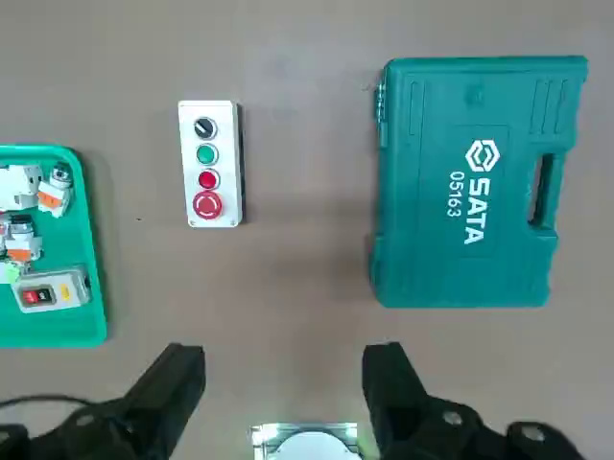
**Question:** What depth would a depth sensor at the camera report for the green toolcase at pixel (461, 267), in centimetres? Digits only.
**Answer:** 52.7

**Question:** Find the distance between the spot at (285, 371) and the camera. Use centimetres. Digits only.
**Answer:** 66.5

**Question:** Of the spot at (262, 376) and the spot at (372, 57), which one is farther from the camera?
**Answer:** spot at (262, 376)

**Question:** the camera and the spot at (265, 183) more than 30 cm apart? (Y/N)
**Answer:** Y.

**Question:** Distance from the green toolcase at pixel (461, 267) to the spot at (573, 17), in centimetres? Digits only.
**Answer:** 37.6

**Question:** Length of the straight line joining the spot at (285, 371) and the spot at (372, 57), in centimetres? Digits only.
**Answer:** 53.3

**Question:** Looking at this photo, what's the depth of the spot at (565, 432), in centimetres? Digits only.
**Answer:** 69.4

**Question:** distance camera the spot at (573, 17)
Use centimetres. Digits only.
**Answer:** 50.6

